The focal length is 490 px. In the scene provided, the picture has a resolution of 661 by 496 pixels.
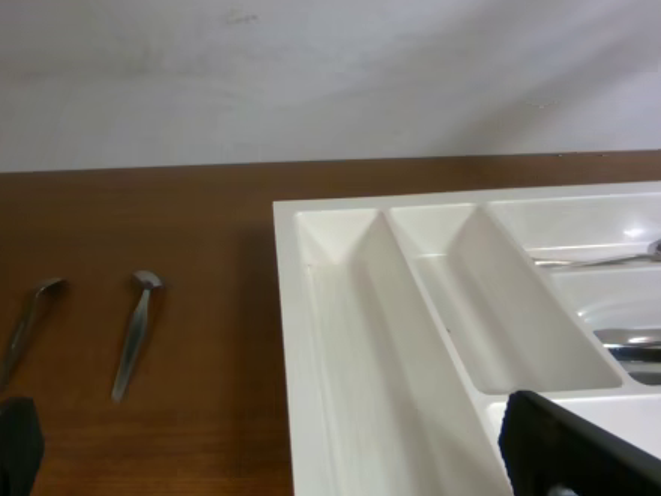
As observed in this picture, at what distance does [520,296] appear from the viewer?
1.169 ft

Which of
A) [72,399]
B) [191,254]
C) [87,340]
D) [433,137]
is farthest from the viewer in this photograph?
[433,137]

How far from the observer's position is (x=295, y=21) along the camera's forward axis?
54.3 centimetres

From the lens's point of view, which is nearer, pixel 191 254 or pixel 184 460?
pixel 184 460

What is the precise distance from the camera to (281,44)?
21.78 inches

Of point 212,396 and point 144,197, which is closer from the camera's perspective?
point 212,396

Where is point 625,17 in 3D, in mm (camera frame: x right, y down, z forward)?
(326, -257, 579)

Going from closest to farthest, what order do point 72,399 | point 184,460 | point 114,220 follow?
point 184,460 → point 72,399 → point 114,220

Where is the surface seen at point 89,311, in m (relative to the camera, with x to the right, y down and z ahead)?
(-0.192, 0.051, 0.368)

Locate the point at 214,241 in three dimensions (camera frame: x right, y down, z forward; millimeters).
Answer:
(-112, -6, 458)

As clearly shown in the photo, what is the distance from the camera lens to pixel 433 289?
0.406m

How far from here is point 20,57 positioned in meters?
0.529

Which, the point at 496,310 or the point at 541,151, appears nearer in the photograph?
the point at 496,310

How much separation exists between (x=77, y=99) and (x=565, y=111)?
594 millimetres

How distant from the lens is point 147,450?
270 mm

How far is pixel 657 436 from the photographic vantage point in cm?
26.7

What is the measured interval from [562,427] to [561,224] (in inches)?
15.59

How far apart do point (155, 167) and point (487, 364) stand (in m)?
0.461

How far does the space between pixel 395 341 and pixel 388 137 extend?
33.7 cm

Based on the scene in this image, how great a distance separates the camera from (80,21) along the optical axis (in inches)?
20.43

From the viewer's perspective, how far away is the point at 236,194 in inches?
21.33

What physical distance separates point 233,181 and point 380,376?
1.078 ft

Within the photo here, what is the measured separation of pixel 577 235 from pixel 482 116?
22.9 centimetres
